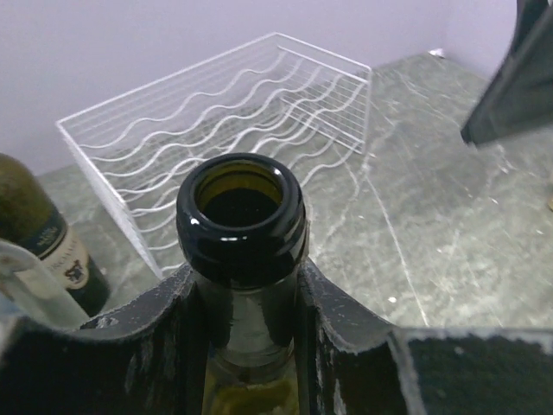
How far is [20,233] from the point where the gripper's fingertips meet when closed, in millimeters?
282

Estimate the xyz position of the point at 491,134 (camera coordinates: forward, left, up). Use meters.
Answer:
(0.204, -0.117, 0.040)

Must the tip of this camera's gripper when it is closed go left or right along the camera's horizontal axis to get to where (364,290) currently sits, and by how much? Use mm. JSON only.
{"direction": "right", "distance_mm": 110}

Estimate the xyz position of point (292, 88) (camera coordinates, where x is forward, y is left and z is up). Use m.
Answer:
(0.743, -0.032, 0.236)

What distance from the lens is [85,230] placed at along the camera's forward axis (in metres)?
0.534

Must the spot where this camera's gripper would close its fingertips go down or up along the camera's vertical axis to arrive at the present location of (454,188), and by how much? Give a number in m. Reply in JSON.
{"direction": "up", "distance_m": 0.045}

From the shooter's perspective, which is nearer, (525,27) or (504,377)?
(504,377)

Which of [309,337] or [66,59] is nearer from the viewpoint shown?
[309,337]

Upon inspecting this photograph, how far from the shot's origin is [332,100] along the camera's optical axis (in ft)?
2.383

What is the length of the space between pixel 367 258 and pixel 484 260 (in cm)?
13.9

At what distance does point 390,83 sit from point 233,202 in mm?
749

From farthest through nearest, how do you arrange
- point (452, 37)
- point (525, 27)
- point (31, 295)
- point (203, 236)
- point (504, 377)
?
point (452, 37) > point (31, 295) > point (525, 27) > point (203, 236) > point (504, 377)

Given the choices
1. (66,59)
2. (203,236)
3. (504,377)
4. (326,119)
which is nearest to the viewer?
(504,377)

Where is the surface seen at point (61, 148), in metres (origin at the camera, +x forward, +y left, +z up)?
(0.632, 0.369, 0.102)

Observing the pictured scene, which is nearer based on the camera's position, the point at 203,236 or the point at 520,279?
the point at 203,236

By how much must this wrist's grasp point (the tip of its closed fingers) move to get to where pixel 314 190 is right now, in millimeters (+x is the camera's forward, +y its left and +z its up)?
(410, -66, 43)

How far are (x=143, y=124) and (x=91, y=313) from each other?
0.336 metres

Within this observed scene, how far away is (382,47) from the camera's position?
31.83 inches

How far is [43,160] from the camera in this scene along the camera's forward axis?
0.629 metres

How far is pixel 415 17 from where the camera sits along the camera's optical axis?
797 mm

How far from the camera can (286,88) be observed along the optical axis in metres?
0.736

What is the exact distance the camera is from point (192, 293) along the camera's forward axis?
0.100 m

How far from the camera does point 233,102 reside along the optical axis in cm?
68.7

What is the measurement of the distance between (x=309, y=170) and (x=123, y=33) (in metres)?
0.359

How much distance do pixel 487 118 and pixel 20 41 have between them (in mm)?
604

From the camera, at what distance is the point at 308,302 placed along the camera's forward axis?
0.091 m

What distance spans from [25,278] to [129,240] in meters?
0.235
